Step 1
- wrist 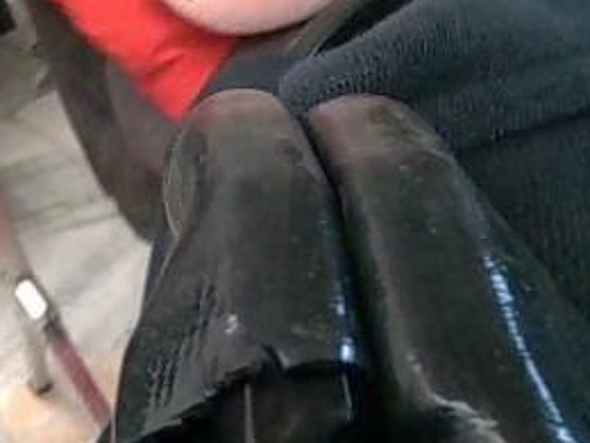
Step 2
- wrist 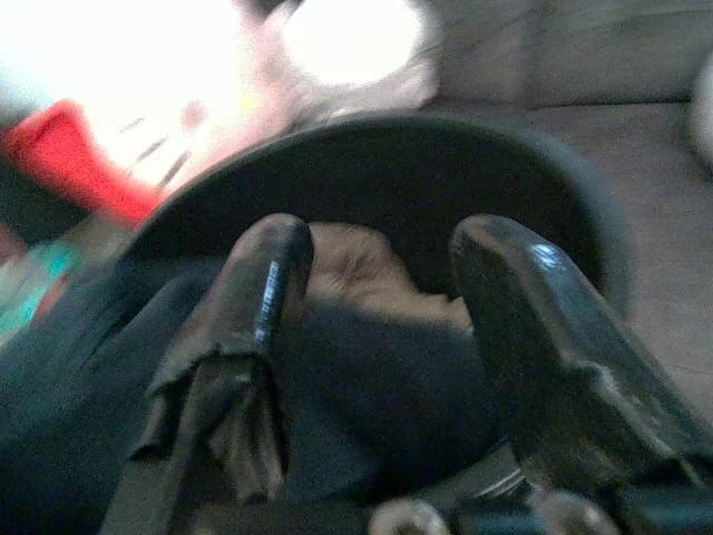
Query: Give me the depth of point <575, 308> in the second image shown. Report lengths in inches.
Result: 2.5 inches
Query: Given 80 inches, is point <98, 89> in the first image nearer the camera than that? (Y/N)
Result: Y
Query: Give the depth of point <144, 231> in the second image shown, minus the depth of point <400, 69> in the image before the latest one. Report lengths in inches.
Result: 8.0 inches
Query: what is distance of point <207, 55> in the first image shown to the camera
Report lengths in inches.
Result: 35.2 inches
